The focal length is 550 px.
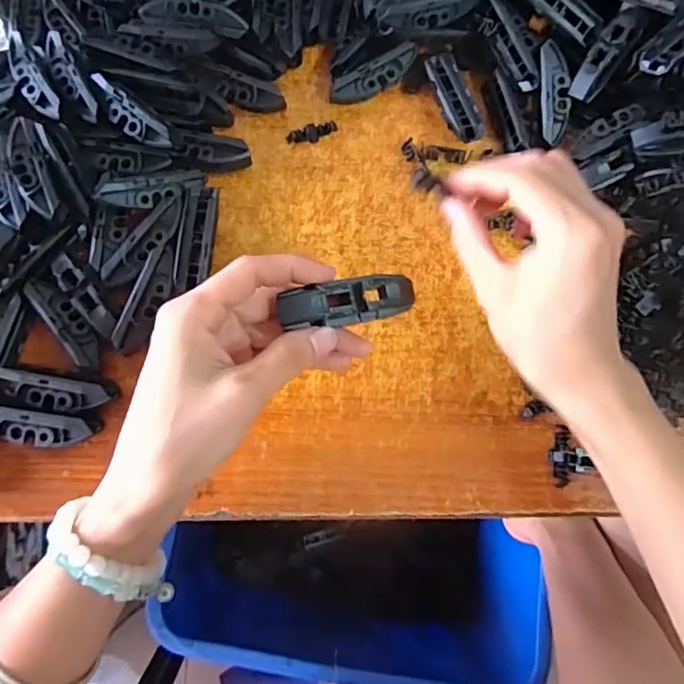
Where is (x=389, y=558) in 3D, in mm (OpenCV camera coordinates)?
(65, 299, 825)

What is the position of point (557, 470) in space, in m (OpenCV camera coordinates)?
(0.128, 0.074, 0.346)

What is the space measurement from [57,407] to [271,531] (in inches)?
20.41

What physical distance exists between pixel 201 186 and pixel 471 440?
0.239 metres

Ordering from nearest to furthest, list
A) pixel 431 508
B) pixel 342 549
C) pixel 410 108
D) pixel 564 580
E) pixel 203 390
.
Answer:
pixel 203 390, pixel 431 508, pixel 410 108, pixel 564 580, pixel 342 549

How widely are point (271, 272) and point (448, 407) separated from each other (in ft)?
0.521

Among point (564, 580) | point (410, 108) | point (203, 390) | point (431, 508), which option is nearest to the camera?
point (203, 390)

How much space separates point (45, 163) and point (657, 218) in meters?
0.387

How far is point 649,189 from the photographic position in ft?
1.152

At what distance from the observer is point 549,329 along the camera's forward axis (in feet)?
0.804

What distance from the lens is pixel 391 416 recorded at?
351 mm

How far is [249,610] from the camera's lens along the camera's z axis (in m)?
0.764

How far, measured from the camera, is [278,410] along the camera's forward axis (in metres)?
0.348

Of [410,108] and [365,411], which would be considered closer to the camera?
[365,411]

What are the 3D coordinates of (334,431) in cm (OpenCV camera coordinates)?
(-0.5, 5.3, 34.8)

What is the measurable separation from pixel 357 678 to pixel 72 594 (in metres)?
0.427

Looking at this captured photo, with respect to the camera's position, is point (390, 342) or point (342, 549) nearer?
point (390, 342)

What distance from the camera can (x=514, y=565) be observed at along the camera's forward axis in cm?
75.4

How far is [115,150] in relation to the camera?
35.4cm

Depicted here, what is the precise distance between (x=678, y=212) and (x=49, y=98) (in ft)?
1.331

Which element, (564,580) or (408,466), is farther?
(564,580)

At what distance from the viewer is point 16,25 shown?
372mm

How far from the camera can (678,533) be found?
0.256 m
